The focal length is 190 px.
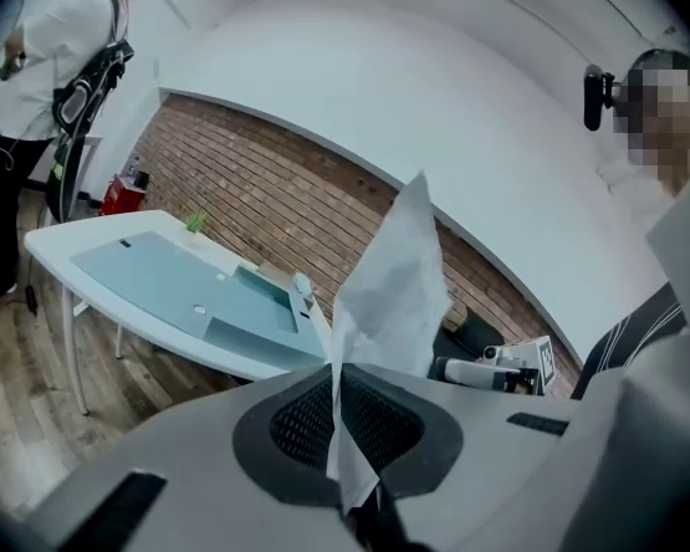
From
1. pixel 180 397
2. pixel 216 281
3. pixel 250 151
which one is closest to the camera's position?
pixel 216 281

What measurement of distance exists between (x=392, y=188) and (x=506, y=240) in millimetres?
611

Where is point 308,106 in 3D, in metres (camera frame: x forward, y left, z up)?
(0.745, 0.173, 0.862)

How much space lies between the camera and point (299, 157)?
89.8 cm

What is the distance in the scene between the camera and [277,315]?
51.3cm

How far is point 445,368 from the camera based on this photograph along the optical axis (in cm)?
17.7

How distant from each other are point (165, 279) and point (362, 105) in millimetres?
1057

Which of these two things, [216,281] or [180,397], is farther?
[180,397]

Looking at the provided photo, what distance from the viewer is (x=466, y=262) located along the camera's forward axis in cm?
87.7

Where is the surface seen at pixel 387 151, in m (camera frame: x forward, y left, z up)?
(0.742, -0.194, 0.559)

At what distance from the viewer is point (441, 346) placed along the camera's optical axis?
2.209ft

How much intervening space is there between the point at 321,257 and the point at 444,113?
964 millimetres

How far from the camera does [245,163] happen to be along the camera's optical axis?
91.1 centimetres

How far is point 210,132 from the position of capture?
2.979ft

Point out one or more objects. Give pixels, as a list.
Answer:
- sheet [395, 282]

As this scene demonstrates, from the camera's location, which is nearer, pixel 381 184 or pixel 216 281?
pixel 216 281

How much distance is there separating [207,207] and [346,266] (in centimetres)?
91.5

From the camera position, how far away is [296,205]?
2.994 feet
